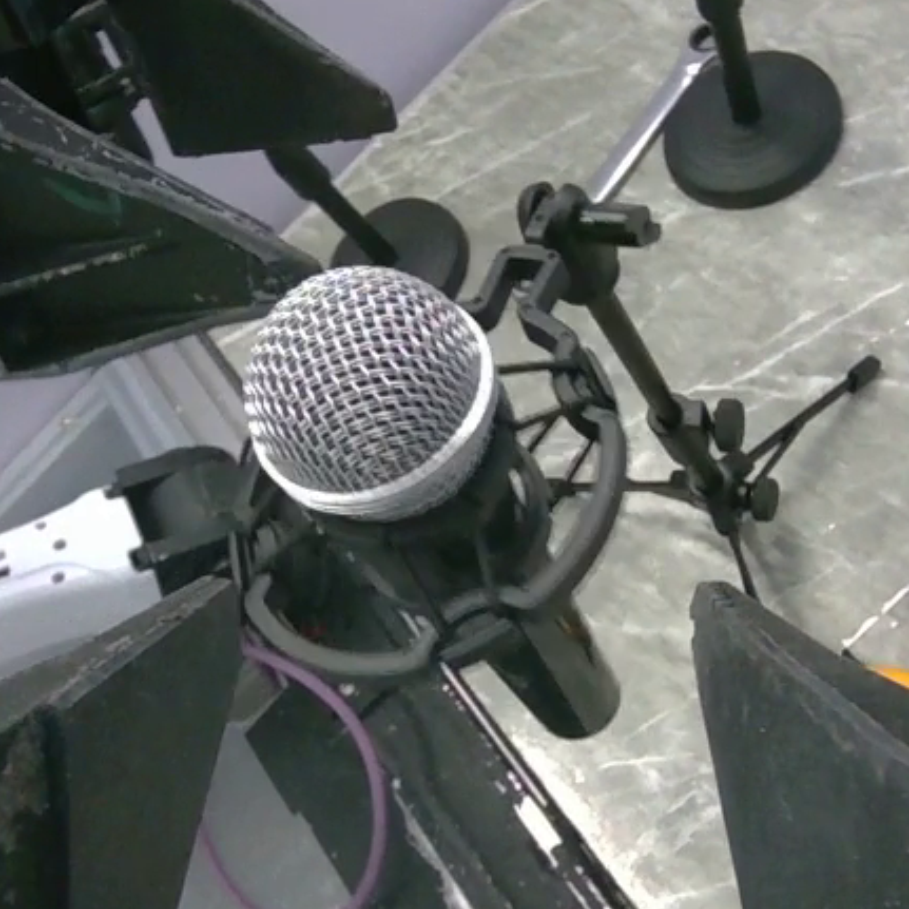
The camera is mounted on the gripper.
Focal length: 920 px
Along the image's horizontal axis, which side of the small black tripod stand at x=724, y=481 do the jaws fall on?
Left.
Someone wants to drag the microphone to the small black tripod stand at x=724, y=481. Do they drag it right or left in the picture?
Right.
From where the camera sits, is the small black tripod stand at x=724, y=481 farther or closer than the microphone?
Farther.
